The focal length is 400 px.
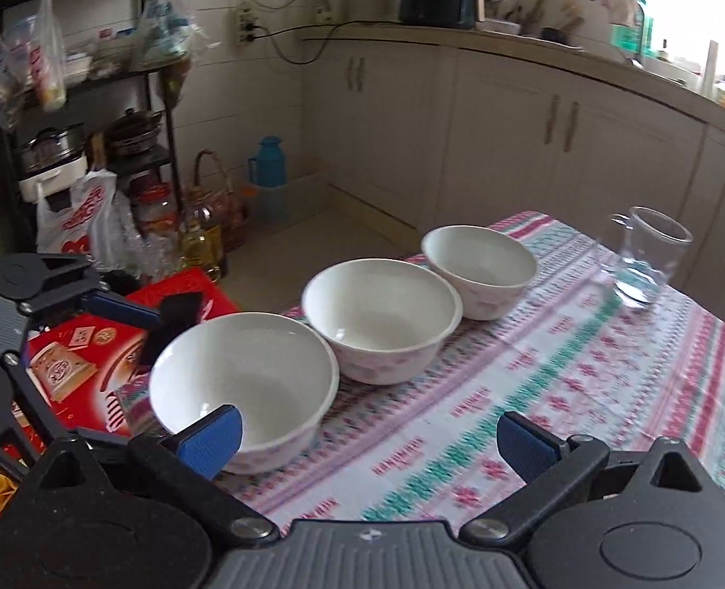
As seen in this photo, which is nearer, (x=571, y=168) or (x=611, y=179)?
(x=611, y=179)

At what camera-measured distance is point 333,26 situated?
136.8 centimetres

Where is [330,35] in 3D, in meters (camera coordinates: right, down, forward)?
(-0.136, -1.072, 1.408)

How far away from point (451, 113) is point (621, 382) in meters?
1.096

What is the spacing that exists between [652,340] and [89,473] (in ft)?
1.510

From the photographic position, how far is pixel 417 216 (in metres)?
1.460

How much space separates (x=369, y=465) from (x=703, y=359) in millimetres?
384

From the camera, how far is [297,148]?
1824 millimetres

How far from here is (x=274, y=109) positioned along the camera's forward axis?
1.655 metres

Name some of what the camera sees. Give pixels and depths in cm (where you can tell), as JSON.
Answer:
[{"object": "glass mug", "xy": [648, 256]}, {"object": "red box", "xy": [77, 358], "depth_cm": 46.3}]

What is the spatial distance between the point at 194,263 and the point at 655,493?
4.160ft

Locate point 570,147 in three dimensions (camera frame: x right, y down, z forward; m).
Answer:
(0.544, -0.399, 0.914)

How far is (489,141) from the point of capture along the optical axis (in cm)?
110.5

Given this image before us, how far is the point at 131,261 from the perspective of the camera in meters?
1.046

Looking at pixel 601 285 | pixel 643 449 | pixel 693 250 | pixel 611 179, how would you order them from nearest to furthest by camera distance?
pixel 643 449 < pixel 601 285 < pixel 693 250 < pixel 611 179

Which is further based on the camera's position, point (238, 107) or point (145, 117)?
point (238, 107)

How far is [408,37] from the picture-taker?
114.5 centimetres

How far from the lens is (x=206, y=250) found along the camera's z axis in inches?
46.38
